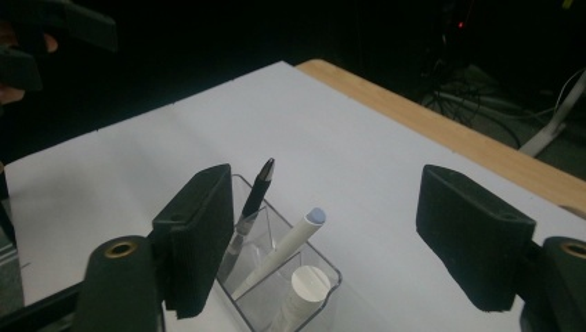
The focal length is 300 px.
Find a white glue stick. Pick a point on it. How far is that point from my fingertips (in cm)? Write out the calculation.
Where the fingertips would meet: pixel (316, 183), depth ≈ 11.2 cm
White glue stick: pixel (310, 281), depth ≈ 20.0 cm
Forward = object depth − fingertip depth = 20.0 − 11.2 = 8.8 cm
Right of the fingertips ≈ 0.3 cm
Down from the fingertips ≈ 7.1 cm
Total distance = √(forward² + right² + down²) = √(8.8² + 0.3² + 7.1²) = 11.3 cm
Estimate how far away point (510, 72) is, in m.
1.745
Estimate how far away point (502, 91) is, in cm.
188.7
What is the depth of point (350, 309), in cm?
27.2
